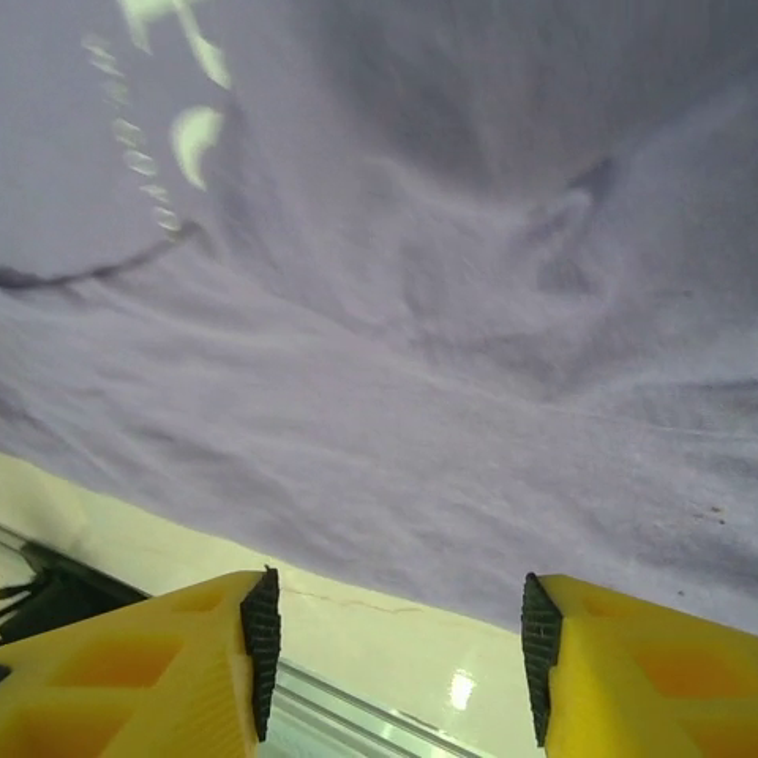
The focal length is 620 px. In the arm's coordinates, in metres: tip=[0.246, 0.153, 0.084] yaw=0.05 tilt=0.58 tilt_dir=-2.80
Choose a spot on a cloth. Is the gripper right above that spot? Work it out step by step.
Cloth: pixel (491, 316)
Going straight down, the gripper lands at: (573, 364)
Gap right in the picture ≈ -0.022 m
Gap up in the picture ≈ 0.006 m
Picture right, in the arm's axes = (cos(yaw), sin(yaw)) = (cos(0.05), sin(0.05)) = (0.999, 0.050)
Picture up, in the arm's axes = (-sin(yaw), cos(yaw)) = (-0.050, 0.999)
Move = gap right * picture right + gap up * picture up = -0.022 * (0.999, 0.050) + 0.006 * (-0.050, 0.999) = (-0.022, 0.005) m
Goal = tip + move = (0.246, 0.153) + (-0.022, 0.005) = (0.224, 0.158) m
Length of the move = sqrt((-0.022)^2 + 0.005^2) = 0.023 m
Lined up (within 0.02 m)? 0.023 >= 0.02, so no
